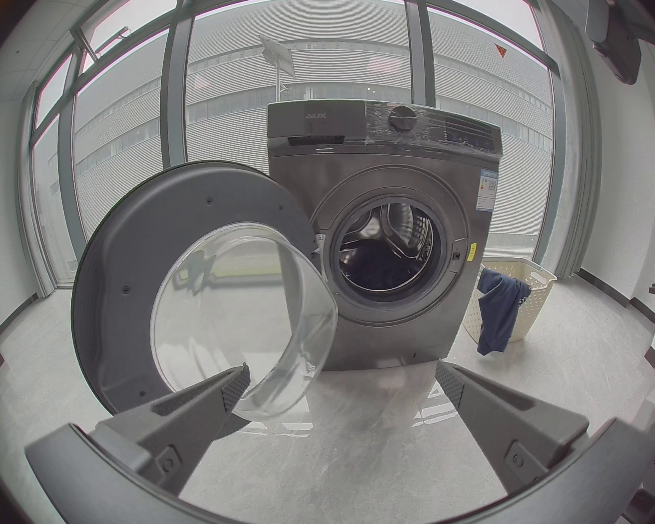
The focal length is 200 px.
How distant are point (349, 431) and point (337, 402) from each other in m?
0.11

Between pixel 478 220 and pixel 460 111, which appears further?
pixel 460 111

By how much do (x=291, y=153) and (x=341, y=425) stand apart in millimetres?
749

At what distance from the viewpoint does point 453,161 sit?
1.270 ft

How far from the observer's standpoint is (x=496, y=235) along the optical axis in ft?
4.22

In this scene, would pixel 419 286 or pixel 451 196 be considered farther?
pixel 419 286

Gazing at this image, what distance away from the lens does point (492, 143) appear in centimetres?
35.5

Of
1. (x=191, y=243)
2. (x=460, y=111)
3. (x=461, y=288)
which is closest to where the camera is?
(x=191, y=243)

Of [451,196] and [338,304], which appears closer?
[451,196]

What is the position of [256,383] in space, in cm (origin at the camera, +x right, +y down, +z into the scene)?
(-13.2, 22.2, 31.8)

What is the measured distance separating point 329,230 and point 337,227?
0.02 meters

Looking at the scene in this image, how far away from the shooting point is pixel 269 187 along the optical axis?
28.5cm

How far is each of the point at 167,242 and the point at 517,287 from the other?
921mm

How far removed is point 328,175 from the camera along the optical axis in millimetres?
416

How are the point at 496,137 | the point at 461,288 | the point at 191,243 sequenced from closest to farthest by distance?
the point at 191,243, the point at 496,137, the point at 461,288

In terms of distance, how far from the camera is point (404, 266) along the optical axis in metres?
0.69

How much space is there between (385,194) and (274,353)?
416mm

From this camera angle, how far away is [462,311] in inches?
22.32

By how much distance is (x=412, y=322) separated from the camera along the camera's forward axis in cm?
57.7

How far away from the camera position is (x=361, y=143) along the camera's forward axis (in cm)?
38.0

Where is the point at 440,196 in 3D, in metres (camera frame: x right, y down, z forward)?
(0.275, -0.164, 0.430)

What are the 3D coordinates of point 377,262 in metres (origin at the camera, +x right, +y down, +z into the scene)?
(0.190, 0.002, 0.748)

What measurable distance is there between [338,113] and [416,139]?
6.94 inches
